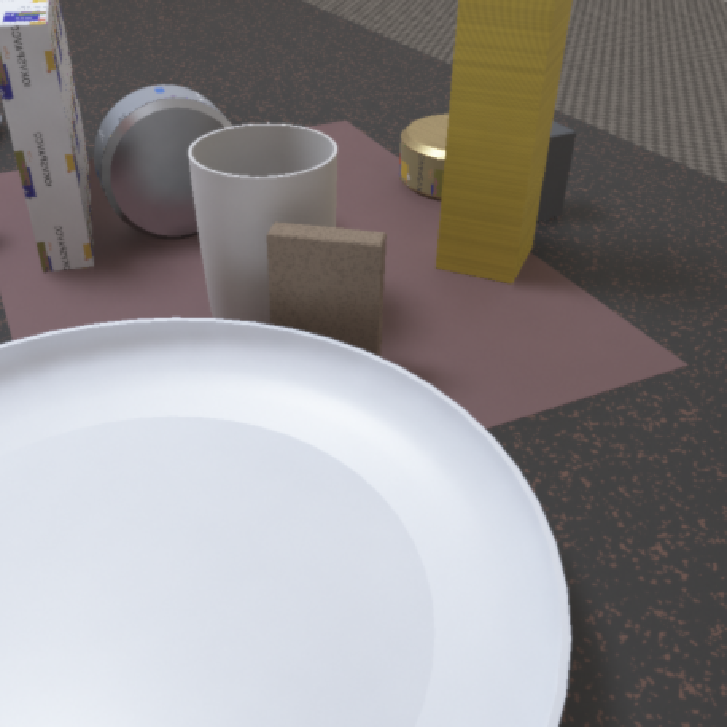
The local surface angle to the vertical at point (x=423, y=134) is 89°.
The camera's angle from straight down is 55°.
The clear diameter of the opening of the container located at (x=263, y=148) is 2.6in.
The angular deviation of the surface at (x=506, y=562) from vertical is 57°.
